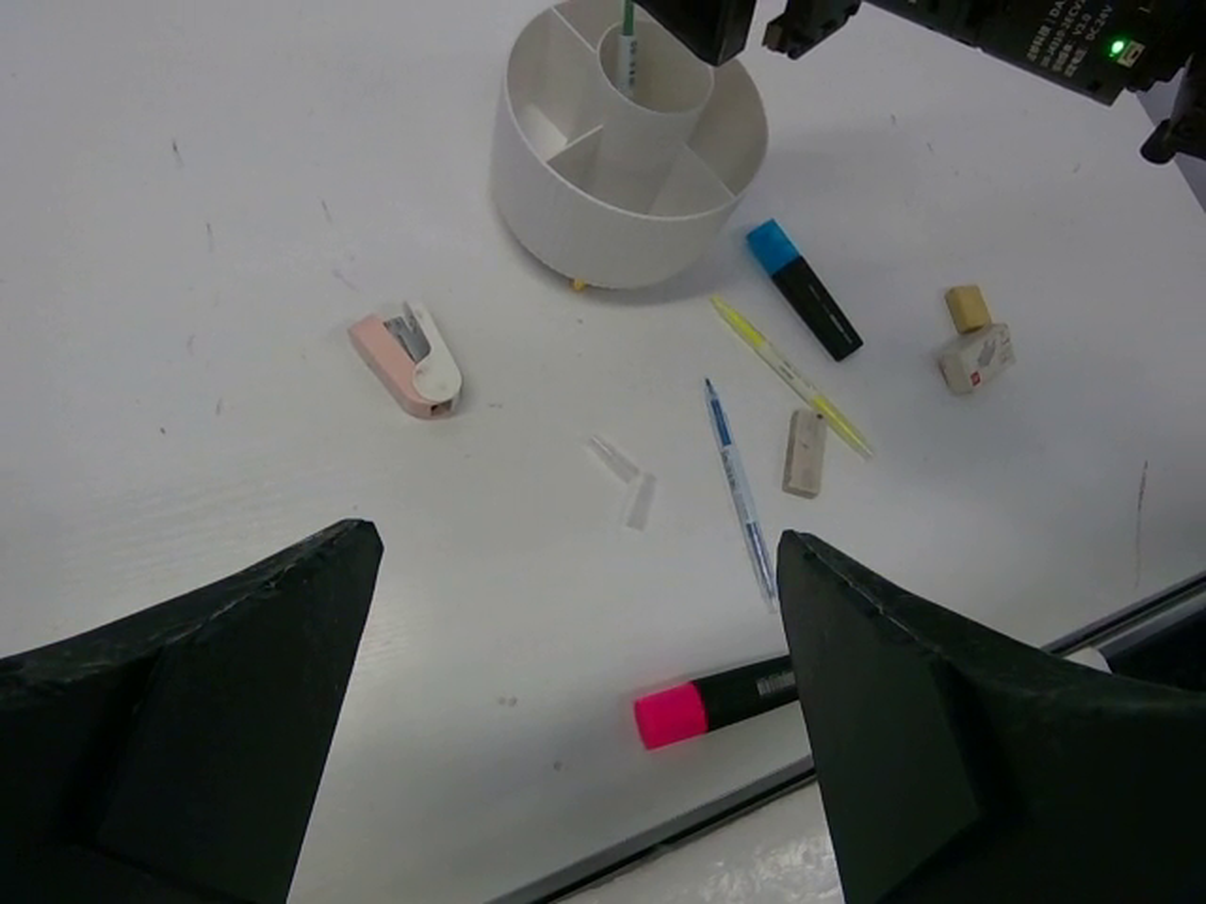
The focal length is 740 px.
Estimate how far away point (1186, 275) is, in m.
0.618
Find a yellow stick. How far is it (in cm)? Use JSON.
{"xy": [792, 377], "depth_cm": 47.7}
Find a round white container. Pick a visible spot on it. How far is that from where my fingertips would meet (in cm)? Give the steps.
Where the fingertips would meet: at (572, 541), depth ≈ 14.9 cm
Round white container: at (603, 225), depth ≈ 38.1 cm
Ahead = object depth − fingertip depth = 38.1 − 14.9 = 23.2 cm
Right of the fingertips ≈ 0.7 cm
Down from the fingertips ≈ -13.7 cm
Straight-line distance = √(ahead² + right² + down²) = √(23.2² + 0.7² + (-13.7)²) = 27.0 cm
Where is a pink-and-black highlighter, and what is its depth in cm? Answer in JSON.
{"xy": [726, 703], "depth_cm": 38.7}
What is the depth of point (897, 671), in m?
0.089
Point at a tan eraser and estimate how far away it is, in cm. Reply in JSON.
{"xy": [805, 454], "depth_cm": 45.3}
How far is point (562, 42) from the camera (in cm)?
40.2
